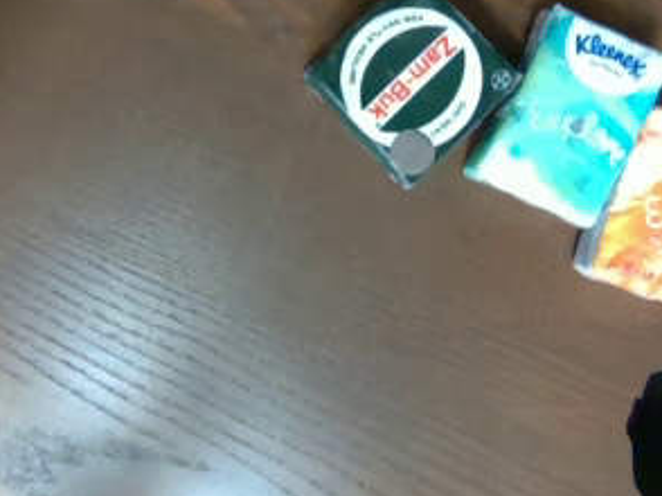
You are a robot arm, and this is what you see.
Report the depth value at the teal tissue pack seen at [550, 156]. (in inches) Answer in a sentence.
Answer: Looking through the camera, the teal tissue pack seen at [550, 156] is about 11.0 in away.
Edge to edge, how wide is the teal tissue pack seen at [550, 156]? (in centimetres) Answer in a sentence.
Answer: The real-world width of the teal tissue pack seen at [550, 156] is close to 4.8 cm.
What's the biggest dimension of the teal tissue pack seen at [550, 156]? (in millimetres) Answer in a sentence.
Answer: The span of the teal tissue pack seen at [550, 156] along its longest direction is 73 mm.
